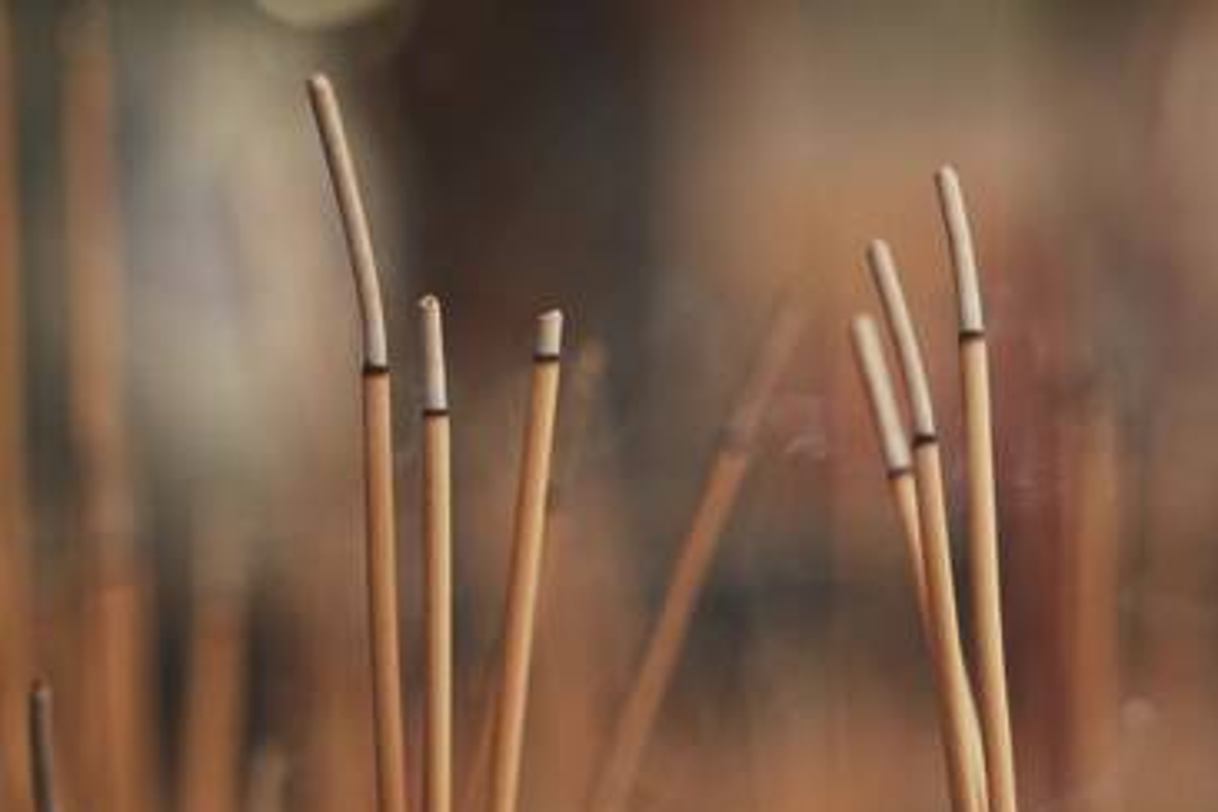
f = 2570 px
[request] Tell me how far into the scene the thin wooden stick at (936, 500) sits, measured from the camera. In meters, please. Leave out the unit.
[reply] 0.30
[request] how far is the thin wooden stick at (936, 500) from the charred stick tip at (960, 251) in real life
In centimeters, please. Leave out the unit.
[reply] 3
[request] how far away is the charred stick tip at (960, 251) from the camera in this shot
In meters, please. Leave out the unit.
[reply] 0.29
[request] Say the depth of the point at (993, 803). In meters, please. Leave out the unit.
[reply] 0.30
